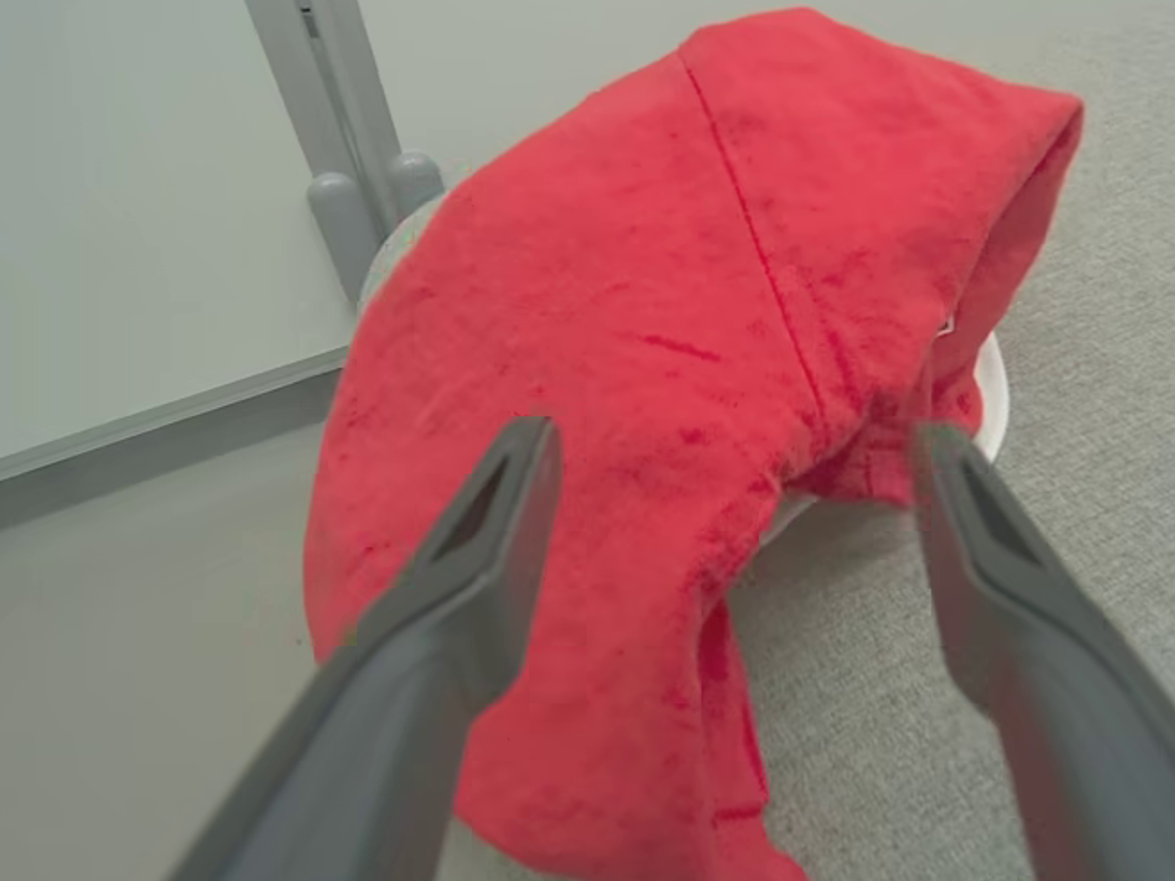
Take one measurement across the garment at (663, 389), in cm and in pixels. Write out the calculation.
True size ≈ 17.6 cm
Endpoints: (506, 849), (794, 11)
Size in the image = √((794 - 506)² + (849 - 11)²) = 886 px
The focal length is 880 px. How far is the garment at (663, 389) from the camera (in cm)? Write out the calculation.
Depth = focal length · true size / size in the image = 880 · 17.6 / 886 = 17.5 cm
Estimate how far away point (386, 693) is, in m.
0.072
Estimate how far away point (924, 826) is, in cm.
16.1
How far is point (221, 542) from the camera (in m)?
0.732
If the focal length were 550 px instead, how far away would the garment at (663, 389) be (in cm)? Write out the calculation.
Depth = focal length · true size / size in the image = 550 · 17.6 / 886 = 10.9 cm
